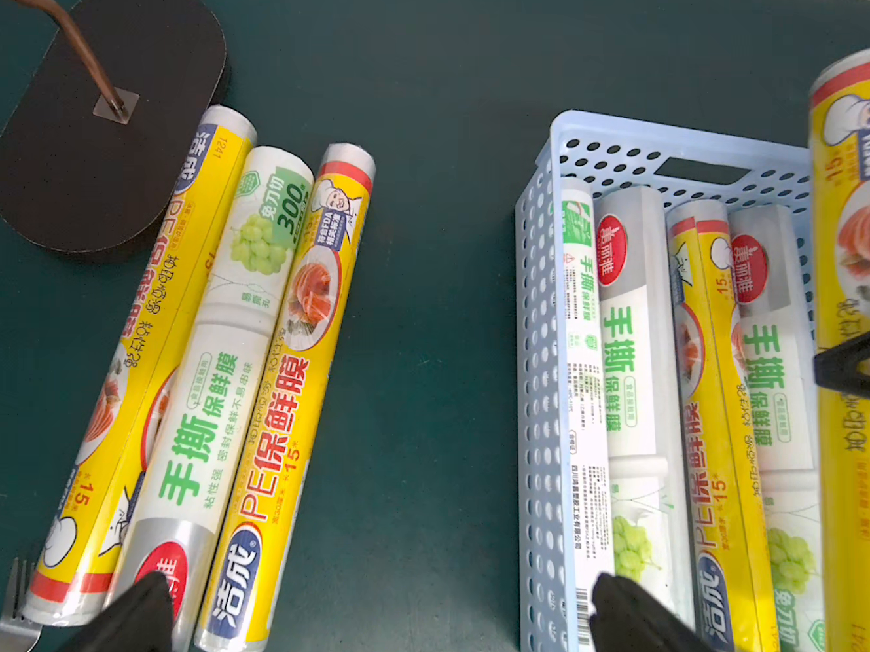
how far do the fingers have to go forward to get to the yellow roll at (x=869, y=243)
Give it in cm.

~14.8 cm

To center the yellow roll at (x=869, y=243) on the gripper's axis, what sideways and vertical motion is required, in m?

Right: 0.231 m; up: 0.037 m

